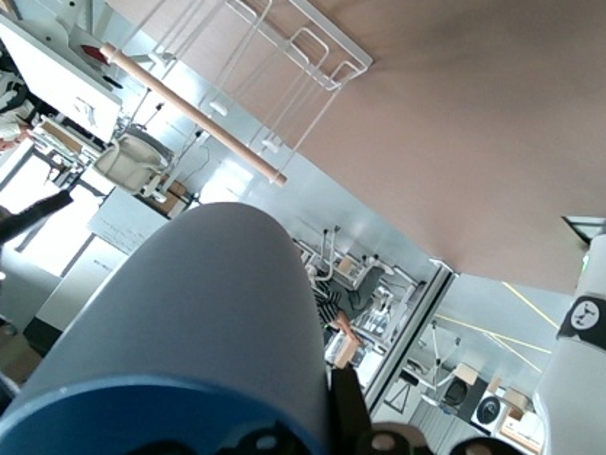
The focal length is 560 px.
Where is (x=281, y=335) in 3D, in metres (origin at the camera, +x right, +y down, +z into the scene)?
(-0.005, 0.026, 0.141)

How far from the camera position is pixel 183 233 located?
0.173 meters

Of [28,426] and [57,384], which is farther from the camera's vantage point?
[28,426]

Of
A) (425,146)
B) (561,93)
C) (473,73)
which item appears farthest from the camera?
(425,146)

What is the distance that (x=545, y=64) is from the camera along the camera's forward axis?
478 millimetres

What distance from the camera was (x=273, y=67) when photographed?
83.2cm

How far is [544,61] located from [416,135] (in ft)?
1.009

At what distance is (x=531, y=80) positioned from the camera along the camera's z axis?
51.0 centimetres

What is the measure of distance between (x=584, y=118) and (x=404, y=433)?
0.485m

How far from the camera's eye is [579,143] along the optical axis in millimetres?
551

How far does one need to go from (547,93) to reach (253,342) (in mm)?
479

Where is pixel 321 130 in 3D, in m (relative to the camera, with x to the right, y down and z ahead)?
(0.035, -0.173, 0.995)

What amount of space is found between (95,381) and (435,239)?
3.630 ft

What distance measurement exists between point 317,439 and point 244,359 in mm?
23

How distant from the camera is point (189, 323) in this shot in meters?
0.132

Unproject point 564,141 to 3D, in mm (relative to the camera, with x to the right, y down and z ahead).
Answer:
(279, -91, 567)

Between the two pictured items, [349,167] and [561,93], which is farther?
[349,167]

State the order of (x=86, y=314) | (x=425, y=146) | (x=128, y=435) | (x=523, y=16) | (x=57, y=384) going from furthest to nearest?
(x=425, y=146) > (x=523, y=16) > (x=128, y=435) > (x=86, y=314) > (x=57, y=384)

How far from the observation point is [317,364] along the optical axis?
147 millimetres

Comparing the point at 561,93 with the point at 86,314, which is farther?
the point at 561,93

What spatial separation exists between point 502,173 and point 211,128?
37.7cm

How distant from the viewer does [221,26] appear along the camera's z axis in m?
0.827

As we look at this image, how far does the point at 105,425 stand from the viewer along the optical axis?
6.89 inches
